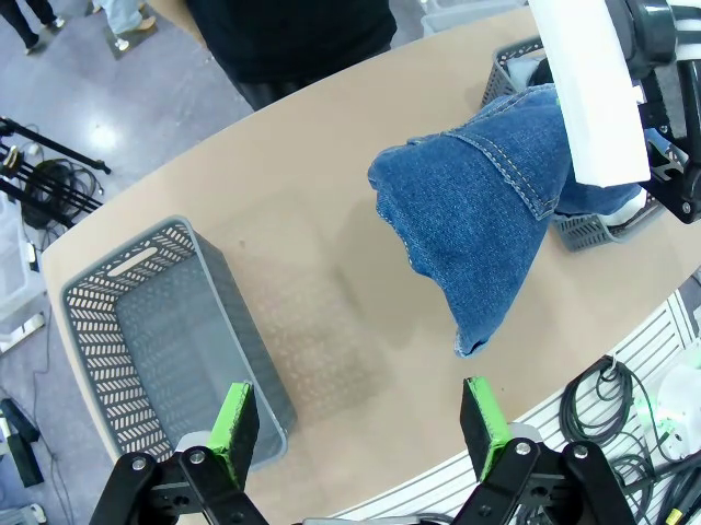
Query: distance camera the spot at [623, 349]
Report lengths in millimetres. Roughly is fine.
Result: 637mm
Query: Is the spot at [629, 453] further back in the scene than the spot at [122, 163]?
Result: No
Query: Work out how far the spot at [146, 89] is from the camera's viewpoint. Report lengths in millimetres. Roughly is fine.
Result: 1615mm
